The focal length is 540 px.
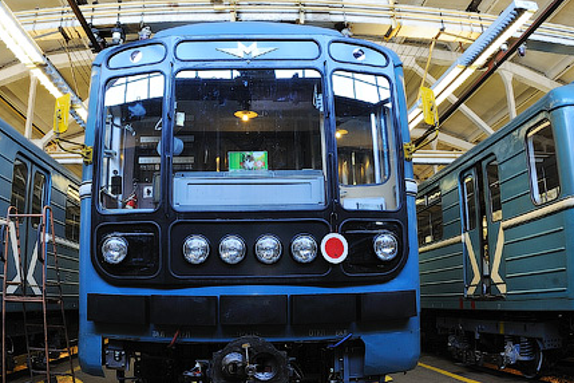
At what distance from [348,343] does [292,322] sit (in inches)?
18.4

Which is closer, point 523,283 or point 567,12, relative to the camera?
point 523,283

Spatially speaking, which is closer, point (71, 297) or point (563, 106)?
point (563, 106)

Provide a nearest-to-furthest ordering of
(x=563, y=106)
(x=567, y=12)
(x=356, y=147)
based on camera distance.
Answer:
(x=356, y=147), (x=563, y=106), (x=567, y=12)

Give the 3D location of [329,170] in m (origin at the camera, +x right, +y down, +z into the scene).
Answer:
(0.28, -0.15, 3.72)

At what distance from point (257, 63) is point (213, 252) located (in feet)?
4.63

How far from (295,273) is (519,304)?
175 inches

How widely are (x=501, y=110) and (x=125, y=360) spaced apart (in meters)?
17.0

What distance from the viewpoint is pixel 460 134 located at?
66.7ft

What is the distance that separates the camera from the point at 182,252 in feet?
11.4

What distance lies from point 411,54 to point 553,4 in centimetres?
672

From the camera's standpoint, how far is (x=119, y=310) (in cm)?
342

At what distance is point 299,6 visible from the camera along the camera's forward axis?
27.8 feet

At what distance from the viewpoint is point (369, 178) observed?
153 inches

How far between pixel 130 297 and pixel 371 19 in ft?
22.0

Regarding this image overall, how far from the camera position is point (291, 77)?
3911 millimetres

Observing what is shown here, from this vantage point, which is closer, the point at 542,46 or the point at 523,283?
the point at 523,283

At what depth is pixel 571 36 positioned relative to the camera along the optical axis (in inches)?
386

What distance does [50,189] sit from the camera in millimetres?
8077

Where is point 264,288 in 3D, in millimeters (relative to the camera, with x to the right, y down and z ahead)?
(-161, 620, 3477)

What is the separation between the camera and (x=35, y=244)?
719 centimetres

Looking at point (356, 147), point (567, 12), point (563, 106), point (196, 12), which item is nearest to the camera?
point (356, 147)

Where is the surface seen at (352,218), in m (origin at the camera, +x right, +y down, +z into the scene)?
(0.42, 0.18, 3.68)
